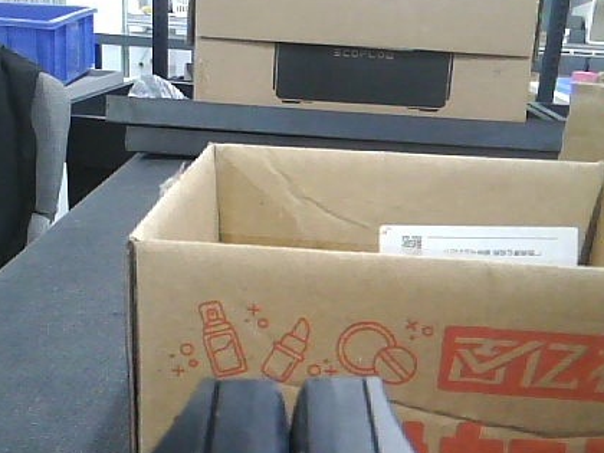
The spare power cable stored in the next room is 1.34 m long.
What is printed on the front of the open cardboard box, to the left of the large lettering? Red outline drawings of cosmetics
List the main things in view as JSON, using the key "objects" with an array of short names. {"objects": ["open cardboard box", "cardboard box with a black panel", "blue plastic crate", "white label", "dark gripper fingers", "dark grey work surface"]}
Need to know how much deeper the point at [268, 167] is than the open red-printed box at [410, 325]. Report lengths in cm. 15.4
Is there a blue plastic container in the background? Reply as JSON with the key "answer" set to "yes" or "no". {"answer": "yes"}
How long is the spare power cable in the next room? The spare power cable is 1.34 m long.
